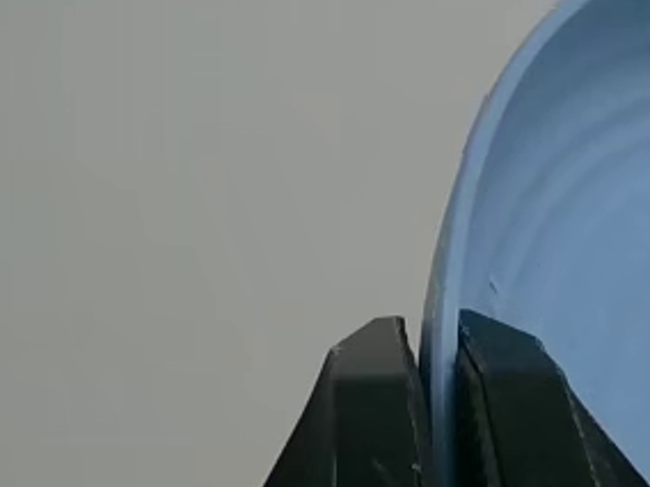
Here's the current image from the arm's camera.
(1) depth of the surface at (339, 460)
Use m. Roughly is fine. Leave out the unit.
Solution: 0.07
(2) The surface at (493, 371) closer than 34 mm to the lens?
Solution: No.
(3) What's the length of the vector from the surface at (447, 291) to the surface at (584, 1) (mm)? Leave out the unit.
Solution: 67
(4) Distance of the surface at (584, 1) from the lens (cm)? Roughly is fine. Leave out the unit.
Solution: 14
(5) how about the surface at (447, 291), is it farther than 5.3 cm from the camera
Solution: Yes.
